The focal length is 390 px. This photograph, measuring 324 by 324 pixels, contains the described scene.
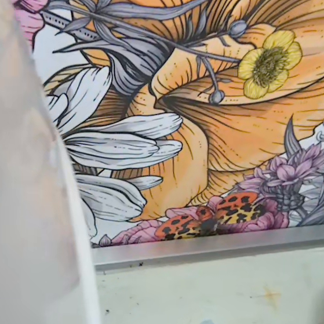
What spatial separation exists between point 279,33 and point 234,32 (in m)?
0.042

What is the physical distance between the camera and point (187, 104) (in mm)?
358

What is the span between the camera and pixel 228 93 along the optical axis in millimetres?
364

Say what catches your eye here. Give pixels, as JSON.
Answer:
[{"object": "upright plate", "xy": [9, 232]}]

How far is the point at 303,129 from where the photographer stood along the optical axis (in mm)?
438

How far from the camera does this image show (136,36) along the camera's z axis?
0.293 metres

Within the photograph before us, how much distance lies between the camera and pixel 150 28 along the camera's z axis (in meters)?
0.291

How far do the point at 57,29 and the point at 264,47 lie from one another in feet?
0.573

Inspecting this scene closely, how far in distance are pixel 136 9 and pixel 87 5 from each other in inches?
1.40

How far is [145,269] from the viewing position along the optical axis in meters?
0.470

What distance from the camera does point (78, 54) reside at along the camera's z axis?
0.288m

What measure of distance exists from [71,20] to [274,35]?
16.9 cm

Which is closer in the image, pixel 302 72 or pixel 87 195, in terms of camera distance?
pixel 302 72

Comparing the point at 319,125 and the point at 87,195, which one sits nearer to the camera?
the point at 87,195

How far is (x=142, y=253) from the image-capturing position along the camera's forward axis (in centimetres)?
49.8

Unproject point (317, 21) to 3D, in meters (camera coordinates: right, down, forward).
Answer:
(0.127, -0.110, 0.335)

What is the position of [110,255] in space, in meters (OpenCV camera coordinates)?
(-0.067, 0.108, 0.485)
